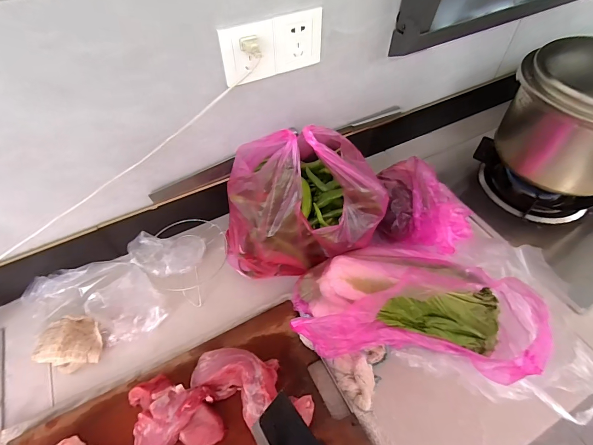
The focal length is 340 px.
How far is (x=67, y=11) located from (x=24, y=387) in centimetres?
56.0

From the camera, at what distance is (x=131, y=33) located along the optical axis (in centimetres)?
43.5

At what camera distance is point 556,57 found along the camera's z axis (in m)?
0.639

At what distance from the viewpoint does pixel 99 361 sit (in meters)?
0.555

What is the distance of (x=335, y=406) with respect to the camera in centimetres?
52.1

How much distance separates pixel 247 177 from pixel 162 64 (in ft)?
0.650

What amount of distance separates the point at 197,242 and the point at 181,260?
0.150 feet

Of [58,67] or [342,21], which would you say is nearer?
[58,67]

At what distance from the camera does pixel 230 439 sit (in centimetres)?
46.4

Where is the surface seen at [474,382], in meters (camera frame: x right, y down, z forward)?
(0.262, 0.235, 0.495)

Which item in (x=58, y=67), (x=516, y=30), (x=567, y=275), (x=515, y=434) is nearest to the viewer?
(x=58, y=67)

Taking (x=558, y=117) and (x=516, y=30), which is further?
(x=516, y=30)

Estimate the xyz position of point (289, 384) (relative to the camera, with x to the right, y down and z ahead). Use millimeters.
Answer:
(-10, 245, 507)

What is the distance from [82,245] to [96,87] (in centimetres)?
31.0

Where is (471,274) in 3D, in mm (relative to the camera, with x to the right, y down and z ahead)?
(254, 75, 489)

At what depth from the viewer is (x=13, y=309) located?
0.606 m

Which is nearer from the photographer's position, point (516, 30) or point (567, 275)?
point (516, 30)

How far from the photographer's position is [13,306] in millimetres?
608

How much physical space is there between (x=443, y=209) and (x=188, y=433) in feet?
1.658

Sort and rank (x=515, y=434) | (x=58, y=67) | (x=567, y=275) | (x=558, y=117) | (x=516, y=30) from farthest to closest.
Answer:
(x=567, y=275)
(x=516, y=30)
(x=558, y=117)
(x=515, y=434)
(x=58, y=67)

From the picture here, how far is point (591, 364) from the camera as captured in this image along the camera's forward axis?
46.3 cm

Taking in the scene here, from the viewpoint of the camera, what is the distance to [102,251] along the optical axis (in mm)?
662

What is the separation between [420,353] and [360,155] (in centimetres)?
33.8
